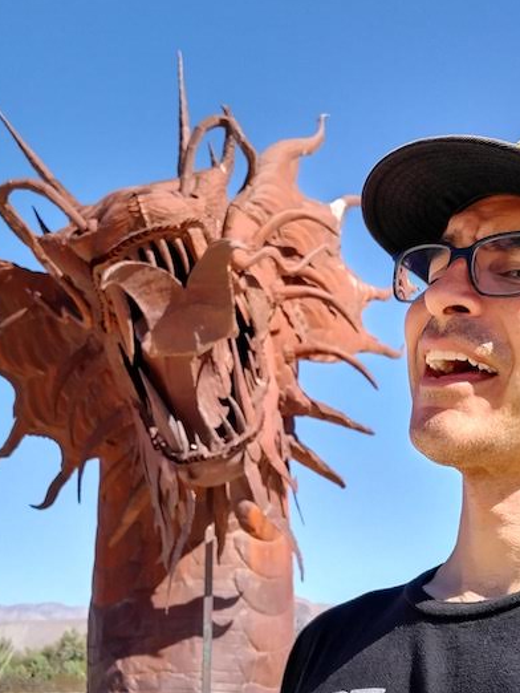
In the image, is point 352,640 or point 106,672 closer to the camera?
point 352,640

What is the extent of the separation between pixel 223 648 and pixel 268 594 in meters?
0.50

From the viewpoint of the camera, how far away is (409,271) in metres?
1.63

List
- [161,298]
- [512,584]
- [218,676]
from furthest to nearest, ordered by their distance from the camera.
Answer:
[218,676] → [161,298] → [512,584]

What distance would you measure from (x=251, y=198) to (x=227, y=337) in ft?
5.89

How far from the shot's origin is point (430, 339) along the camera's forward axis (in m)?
1.36

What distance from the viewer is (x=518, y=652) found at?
1150 mm

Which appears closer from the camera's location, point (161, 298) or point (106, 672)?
point (161, 298)

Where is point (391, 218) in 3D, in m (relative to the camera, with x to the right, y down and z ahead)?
(0.21, -0.21, 1.61)

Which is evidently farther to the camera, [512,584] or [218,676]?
[218,676]

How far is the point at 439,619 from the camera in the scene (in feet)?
4.18

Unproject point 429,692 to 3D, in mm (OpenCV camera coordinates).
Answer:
(208, 424, 1186)

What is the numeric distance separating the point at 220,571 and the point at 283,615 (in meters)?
0.58

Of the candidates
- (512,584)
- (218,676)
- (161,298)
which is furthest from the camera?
(218,676)

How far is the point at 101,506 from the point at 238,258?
7.90 ft

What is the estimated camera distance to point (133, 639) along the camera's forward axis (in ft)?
20.4

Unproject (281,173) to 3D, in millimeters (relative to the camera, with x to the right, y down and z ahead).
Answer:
(152, -1208, 6936)

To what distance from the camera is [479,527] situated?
52.3 inches

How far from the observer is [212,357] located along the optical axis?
5216 mm

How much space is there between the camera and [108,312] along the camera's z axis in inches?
214

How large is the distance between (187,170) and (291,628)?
3177 millimetres

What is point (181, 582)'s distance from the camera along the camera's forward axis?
6.28 metres

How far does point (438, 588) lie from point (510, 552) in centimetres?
14
